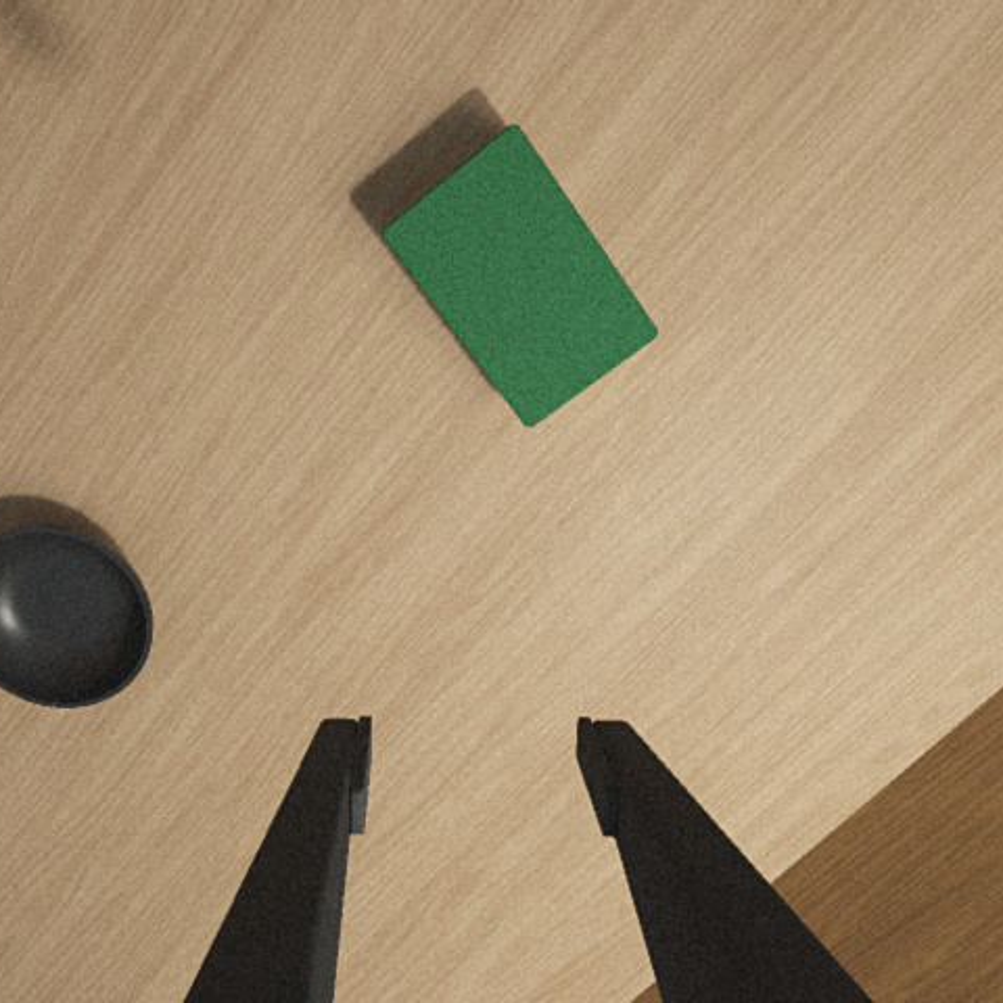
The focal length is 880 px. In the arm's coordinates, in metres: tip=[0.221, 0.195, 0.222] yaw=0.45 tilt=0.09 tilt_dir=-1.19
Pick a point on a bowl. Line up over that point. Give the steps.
Bowl: at (53, 615)
Where the gripper would land: (442, 404)
Gap right in the picture ≈ -0.195 m
Gap up in the picture ≈ -0.107 m
Picture right, in the arm's axes = (cos(yaw), sin(yaw)) = (cos(0.45), sin(0.45)) = (0.900, 0.435)
Picture up, in the arm's axes = (-sin(yaw), cos(yaw)) = (-0.435, 0.900)
Move = gap right · picture right + gap up · picture up = -0.195 · (0.900, 0.435) + (-0.107) · (-0.435, 0.900) = (-0.129, -0.181) m
New position = tip + move = (0.221, 0.195) + (-0.129, -0.181) = (0.092, 0.014) m
Length of the move = √((-0.129)² + (-0.181)²) = 0.222 m
Lined up to begin with (within 0.02 m)? 0.222 ≥ 0.02, so no
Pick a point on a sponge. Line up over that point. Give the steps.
Sponge: at (521, 278)
Where the gripper would land: (442, 404)
Gap right in the picture ≈ 0.031 m
Gap up in the picture ≈ 0.059 m
Picture right, in the arm's axes = (cos(yaw), sin(yaw)) = (cos(0.45), sin(0.45)) = (0.900, 0.435)
Picture up, in the arm's axes = (-sin(yaw), cos(yaw)) = (-0.435, 0.900)
Move = gap right · picture right + gap up · picture up = 0.031 · (0.900, 0.435) + 0.059 · (-0.435, 0.900) = (0.002, 0.067) m
New position = tip + move = (0.221, 0.195) + (0.002, 0.067) = (0.223, 0.262) m
Length of the move = √(0.002² + 0.067²) = 0.067 m
Lined up to begin with (within 0.02 m)? 0.067 ≥ 0.02, so no
